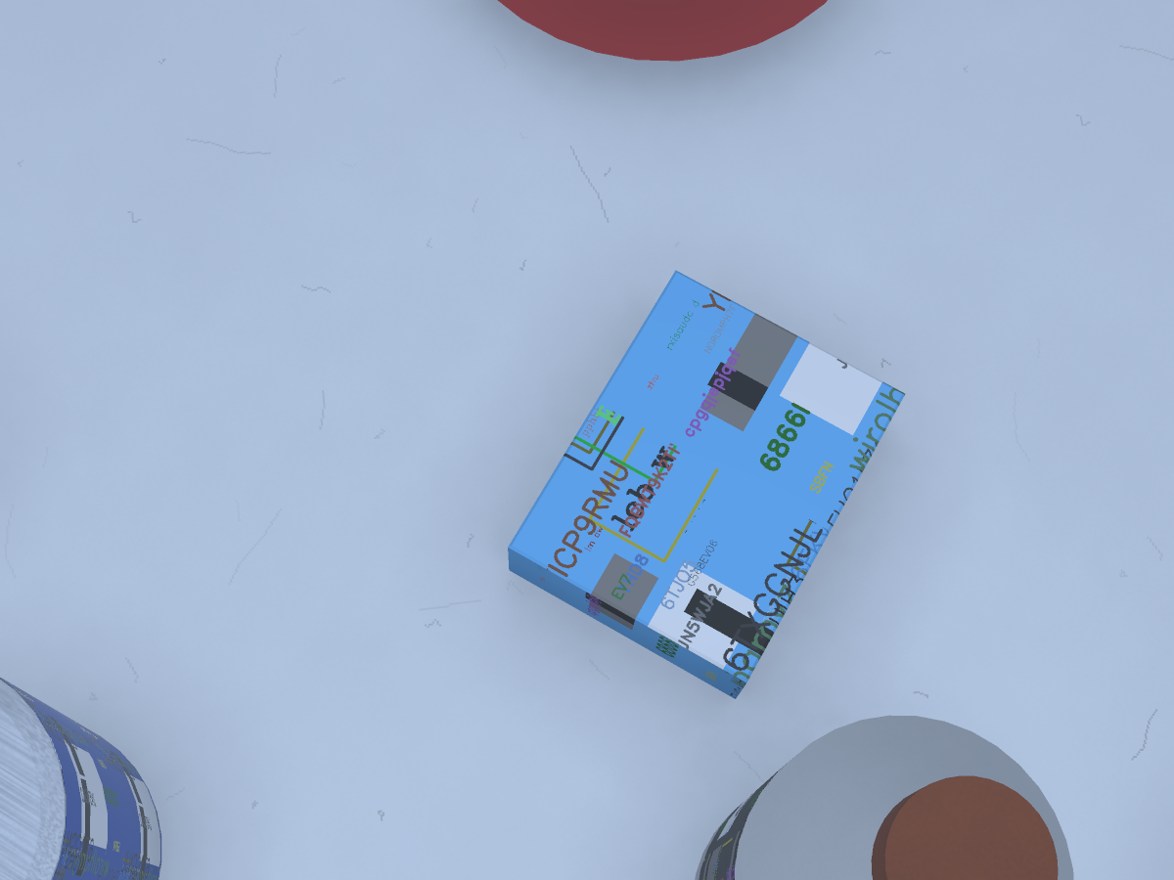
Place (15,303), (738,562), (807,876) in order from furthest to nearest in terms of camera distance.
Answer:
(15,303) → (738,562) → (807,876)

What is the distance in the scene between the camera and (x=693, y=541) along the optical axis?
47.2cm

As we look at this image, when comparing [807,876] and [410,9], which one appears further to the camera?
[410,9]

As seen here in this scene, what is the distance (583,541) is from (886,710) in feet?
0.320

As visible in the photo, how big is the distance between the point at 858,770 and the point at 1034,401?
201mm

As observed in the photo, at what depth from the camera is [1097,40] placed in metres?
0.553

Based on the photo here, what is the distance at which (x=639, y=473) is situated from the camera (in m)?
0.477

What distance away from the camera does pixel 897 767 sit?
0.343 metres

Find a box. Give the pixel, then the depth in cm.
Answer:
(703, 483), 47.7 cm

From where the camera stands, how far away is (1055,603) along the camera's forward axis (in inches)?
19.64

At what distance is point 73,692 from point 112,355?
0.098 metres

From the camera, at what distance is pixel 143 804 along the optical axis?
454 millimetres

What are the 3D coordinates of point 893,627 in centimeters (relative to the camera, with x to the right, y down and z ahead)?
(8.6, 5.2, 49.6)

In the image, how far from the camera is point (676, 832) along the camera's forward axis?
477 millimetres

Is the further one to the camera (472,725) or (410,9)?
(410,9)

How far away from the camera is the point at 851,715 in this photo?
1.601ft

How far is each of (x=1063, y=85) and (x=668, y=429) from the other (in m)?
0.177

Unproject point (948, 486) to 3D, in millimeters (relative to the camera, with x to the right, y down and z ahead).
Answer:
(103, 13, 508)
